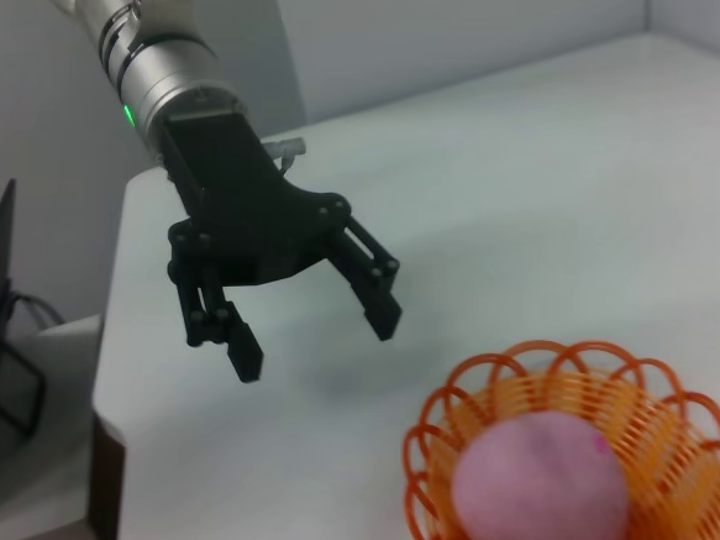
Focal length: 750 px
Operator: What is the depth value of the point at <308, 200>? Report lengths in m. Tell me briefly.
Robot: The distance between the lens and the point at <308, 200> is 0.348 meters.
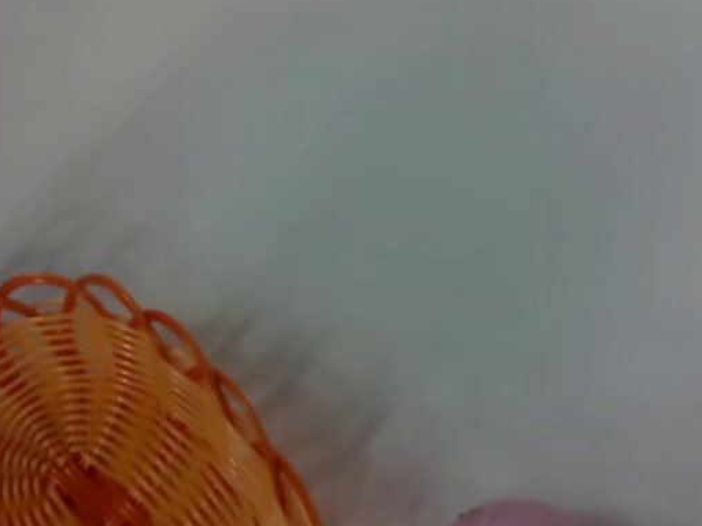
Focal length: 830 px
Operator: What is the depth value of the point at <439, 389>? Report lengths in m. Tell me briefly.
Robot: The distance between the lens and the point at <439, 389> is 0.264 meters.
